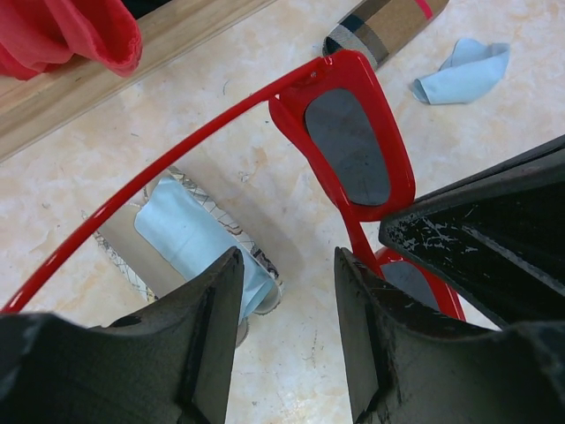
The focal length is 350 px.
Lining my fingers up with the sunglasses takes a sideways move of 2.3 centimeters right.
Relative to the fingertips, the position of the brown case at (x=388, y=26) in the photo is higher.
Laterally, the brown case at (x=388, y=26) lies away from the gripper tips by 9.7 centimeters right.
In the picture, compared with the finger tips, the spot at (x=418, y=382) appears lower.
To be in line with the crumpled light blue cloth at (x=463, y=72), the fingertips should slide 17.2 centimeters right.
